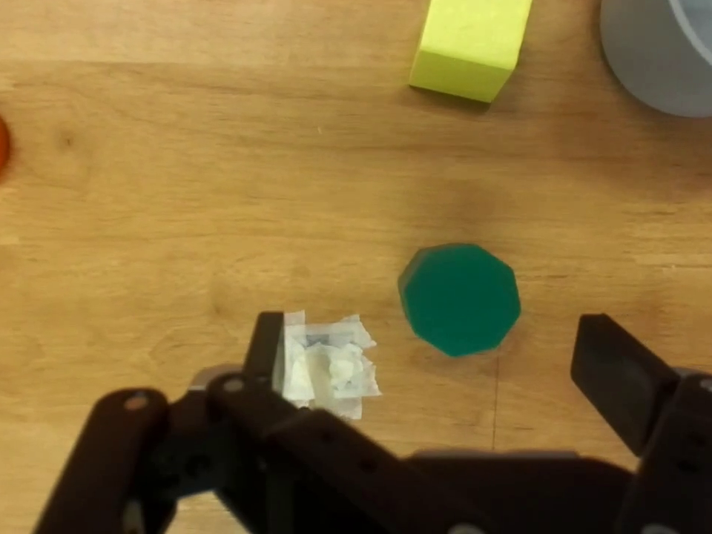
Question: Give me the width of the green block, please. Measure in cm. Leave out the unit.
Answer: 4

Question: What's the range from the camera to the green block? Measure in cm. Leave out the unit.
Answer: 18

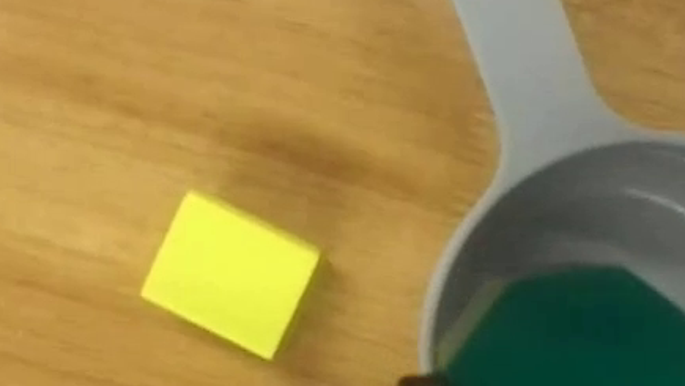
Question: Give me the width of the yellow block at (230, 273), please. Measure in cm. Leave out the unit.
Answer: 3

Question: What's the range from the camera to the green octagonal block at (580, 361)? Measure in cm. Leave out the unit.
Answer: 16

